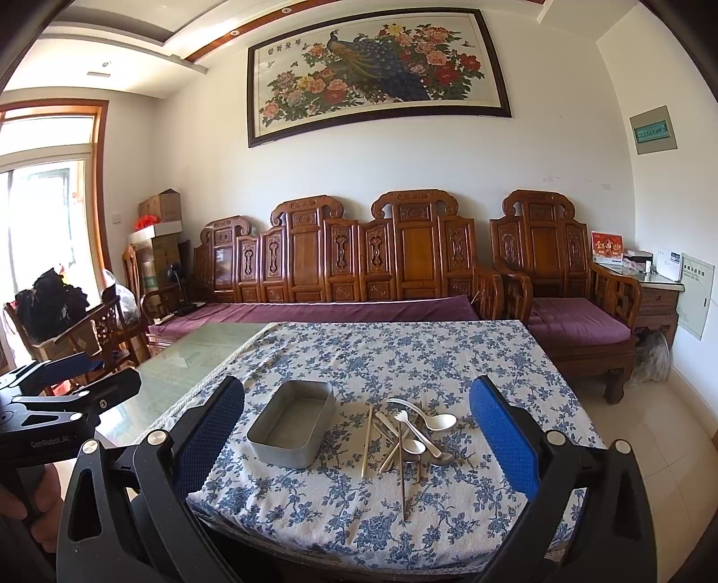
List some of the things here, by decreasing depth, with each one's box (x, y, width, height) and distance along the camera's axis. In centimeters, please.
- cardboard box: [138, 189, 44, 33]; 183.7 cm
- cardboard box: [133, 234, 47, 58]; 171.1 cm
- cardboard box: [128, 221, 55, 24]; 167.6 cm
- carved wooden sofa: [193, 190, 310, 129]; 158.4 cm
- carved wooden armchair: [490, 190, 152, 214]; 105.1 cm
- gray rectangular container: [247, 380, 88, 89]; 51.2 cm
- white spoon: [386, 398, 71, 33]; 48.9 cm
- metal spoon: [375, 411, 51, 44]; 44.4 cm
- metal spoon: [426, 452, 30, 15]; 40.1 cm
- blue floral tablecloth: [152, 321, 450, 249]; 29.4 cm

